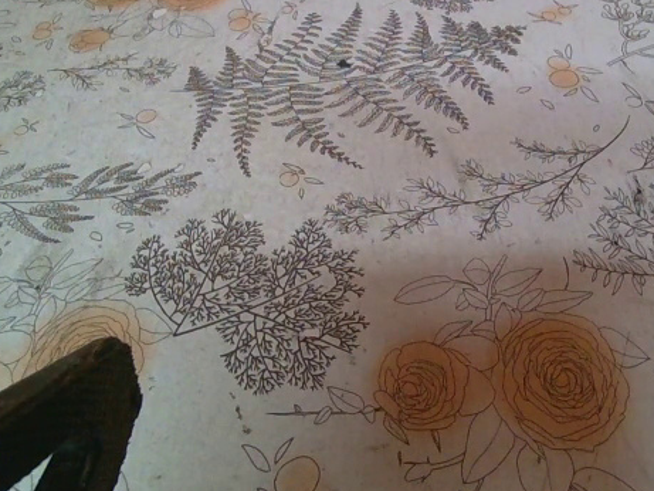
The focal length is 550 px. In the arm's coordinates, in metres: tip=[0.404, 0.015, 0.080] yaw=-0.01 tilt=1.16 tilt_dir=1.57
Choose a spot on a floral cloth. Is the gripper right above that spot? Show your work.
Floral cloth: pixel (395, 153)
Going straight down, the gripper lands at: (406, 457)
Error right in the image ≈ -0.002 m
Error up in the image ≈ 0.108 m
Image right, in the arm's axes = (cos(yaw), sin(yaw)) = (cos(-0.01), sin(-0.01)) = (1.000, -0.010)
Image up, in the arm's axes = (-sin(yaw), cos(yaw)) = (0.010, 1.000)
Move = error right × image right + error up × image up = -0.002 × (1.000, -0.010) + 0.108 × (0.010, 1.000) = (-0.001, 0.108) m
New position = tip + move = (0.404, 0.015) + (-0.001, 0.108) = (0.403, 0.123) m
Distance to move = √((-0.001)² + 0.108²) = 0.108 m
Lined up (within 0.02 m)? 0.108 ≥ 0.02, so no
